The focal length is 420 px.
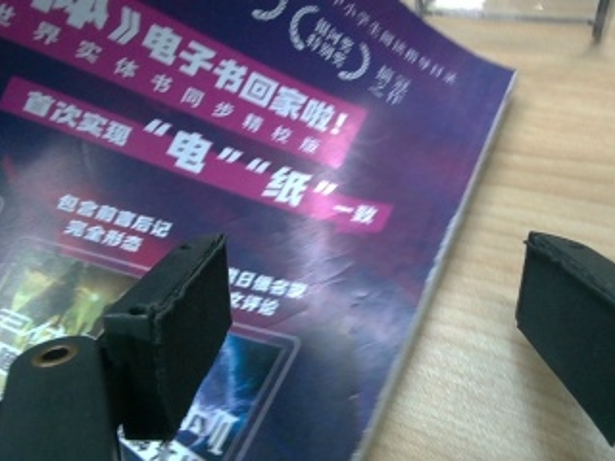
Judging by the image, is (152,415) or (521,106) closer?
(152,415)

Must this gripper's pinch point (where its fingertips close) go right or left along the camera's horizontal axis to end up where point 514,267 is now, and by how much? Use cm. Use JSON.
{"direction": "right", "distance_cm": 4.2}

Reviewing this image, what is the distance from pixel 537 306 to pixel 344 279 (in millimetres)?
53

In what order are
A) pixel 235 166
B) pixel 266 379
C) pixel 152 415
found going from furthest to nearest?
pixel 235 166, pixel 266 379, pixel 152 415

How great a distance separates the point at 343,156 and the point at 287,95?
0.03 metres

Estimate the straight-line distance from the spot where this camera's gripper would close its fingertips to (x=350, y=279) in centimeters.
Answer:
1.4

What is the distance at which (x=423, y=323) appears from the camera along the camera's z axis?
116 mm

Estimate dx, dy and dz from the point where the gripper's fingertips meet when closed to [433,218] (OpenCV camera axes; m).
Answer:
(0.021, -0.010, 0.015)

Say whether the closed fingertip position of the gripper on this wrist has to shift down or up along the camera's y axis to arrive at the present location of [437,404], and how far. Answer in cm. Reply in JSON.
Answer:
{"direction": "down", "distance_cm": 3.8}

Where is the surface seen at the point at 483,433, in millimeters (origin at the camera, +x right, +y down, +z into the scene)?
(42, 48, 96)

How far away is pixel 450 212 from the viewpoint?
0.13 meters

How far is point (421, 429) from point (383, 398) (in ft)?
0.04

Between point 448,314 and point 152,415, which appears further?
point 448,314

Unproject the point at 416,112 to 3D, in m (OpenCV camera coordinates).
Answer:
(0.038, -0.041, 0.143)

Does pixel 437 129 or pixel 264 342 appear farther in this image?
pixel 437 129

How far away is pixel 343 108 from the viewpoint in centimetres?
14.2

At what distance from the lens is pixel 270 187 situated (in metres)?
0.14

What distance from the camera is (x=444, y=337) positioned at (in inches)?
4.41

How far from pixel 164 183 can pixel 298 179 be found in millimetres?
41

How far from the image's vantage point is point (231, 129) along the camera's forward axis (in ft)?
0.44

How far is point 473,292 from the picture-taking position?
0.12 meters

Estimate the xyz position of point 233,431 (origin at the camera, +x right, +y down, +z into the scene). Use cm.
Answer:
(-1.8, 5.0, 10.6)

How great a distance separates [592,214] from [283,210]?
0.09m

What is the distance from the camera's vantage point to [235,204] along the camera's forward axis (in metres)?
0.13

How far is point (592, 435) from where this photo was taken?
8.9 cm

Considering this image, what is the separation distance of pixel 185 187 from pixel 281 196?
29 mm

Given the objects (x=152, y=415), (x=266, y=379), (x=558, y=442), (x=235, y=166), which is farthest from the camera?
(x=235, y=166)
